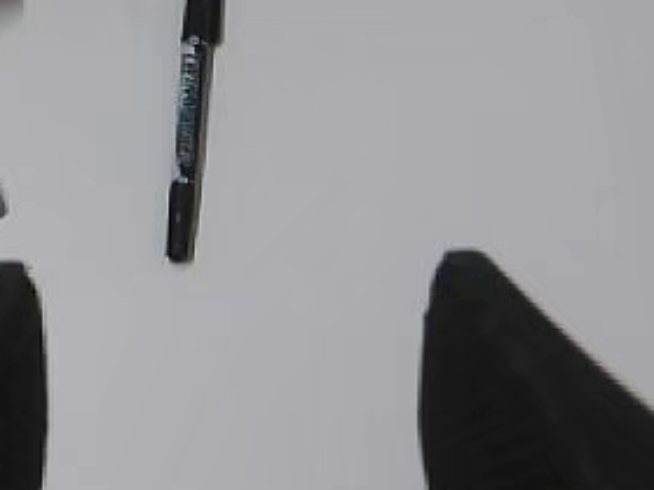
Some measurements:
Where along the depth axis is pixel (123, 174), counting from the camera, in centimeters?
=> about 40 centimeters
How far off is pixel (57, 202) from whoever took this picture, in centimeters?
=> about 39 centimeters
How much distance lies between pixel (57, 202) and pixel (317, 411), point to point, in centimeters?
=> about 11 centimeters
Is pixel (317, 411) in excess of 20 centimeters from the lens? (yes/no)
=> yes
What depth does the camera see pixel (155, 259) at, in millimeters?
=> about 381 millimeters
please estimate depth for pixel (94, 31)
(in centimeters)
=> about 43 centimeters
